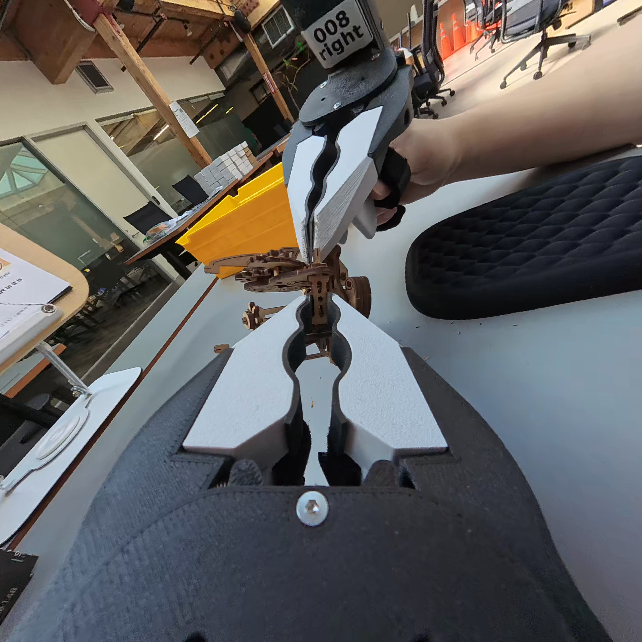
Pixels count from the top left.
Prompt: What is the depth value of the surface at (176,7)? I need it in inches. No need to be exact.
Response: About 176 in.

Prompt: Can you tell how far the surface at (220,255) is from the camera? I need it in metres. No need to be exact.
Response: I'd say 0.49 m.

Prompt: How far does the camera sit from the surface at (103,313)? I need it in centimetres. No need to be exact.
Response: 413 cm, roughly.

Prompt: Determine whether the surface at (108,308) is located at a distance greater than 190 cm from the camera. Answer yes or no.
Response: Yes

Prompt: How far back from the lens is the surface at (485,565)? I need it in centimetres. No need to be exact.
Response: Somewhere near 4 cm.

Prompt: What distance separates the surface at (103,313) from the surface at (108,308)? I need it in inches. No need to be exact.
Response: Around 4 in.

